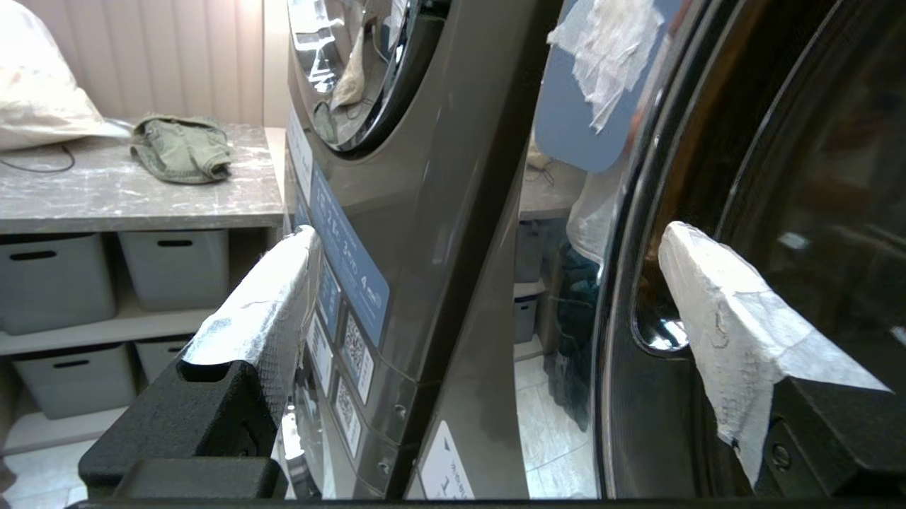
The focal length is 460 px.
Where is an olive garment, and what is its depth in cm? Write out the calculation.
Location: (180, 148)
Edges: (131, 144), (231, 156)
Span in the image = √((231 − 131)² + (156 − 144)²) = 101 px
True span ≈ 25.5 cm
Distance from the camera = focal length × true span ÷ span in the image = 460 × 25.5 ÷ 101 = 116.1 cm
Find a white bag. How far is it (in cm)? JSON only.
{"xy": [34, 105], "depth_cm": 104.8}
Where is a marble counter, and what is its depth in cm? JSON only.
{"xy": [141, 197], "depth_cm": 107.6}
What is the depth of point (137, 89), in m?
1.310
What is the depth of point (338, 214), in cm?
57.1
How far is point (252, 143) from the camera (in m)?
1.389
